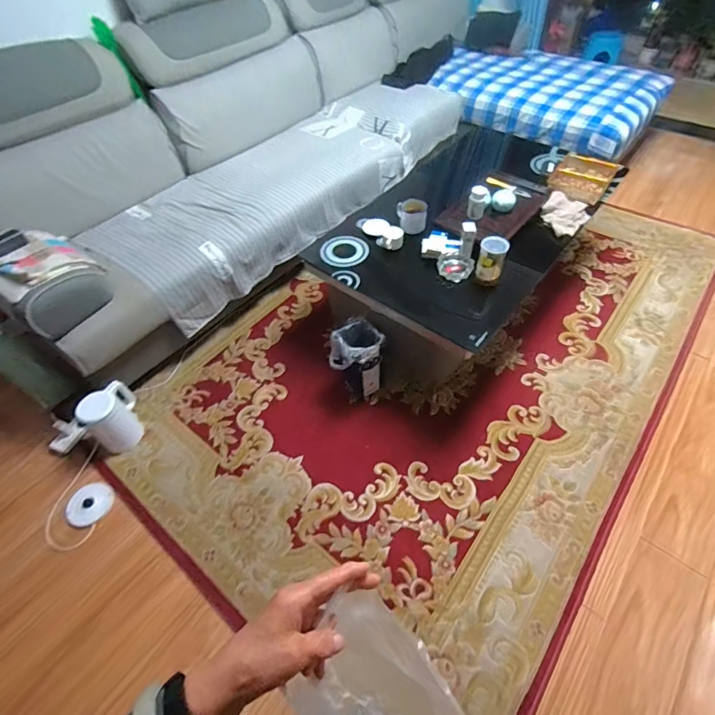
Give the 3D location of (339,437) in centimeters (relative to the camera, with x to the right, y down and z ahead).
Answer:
(-6.8, 30.4, 158.1)

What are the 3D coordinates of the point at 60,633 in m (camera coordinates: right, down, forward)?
(-0.865, 0.806, 1.211)

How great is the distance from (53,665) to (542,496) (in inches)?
61.04

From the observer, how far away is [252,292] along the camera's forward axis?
1.942m

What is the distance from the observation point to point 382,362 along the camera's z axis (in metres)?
1.650

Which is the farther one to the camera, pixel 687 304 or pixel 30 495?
pixel 687 304

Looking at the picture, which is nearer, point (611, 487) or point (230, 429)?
point (611, 487)

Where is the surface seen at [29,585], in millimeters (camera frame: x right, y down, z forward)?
(-1012, 702, 1281)

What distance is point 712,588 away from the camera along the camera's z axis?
1.208 metres

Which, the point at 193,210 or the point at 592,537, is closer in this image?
the point at 592,537

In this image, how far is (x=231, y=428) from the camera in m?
1.605

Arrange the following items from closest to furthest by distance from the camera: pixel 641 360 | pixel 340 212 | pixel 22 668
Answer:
pixel 22 668
pixel 641 360
pixel 340 212

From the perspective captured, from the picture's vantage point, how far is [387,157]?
2.145 meters

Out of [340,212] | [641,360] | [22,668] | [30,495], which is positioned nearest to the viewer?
[22,668]

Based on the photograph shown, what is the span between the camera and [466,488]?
1.422m

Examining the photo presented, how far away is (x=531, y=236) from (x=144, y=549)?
171.3cm

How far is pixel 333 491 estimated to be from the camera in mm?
1439

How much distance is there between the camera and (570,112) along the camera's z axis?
2.224 metres

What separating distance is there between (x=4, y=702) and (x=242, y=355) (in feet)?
4.151

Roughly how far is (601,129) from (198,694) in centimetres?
269.5

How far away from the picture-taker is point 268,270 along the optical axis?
6.205 ft

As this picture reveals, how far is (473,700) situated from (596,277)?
5.895ft

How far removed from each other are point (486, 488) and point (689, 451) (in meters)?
0.737
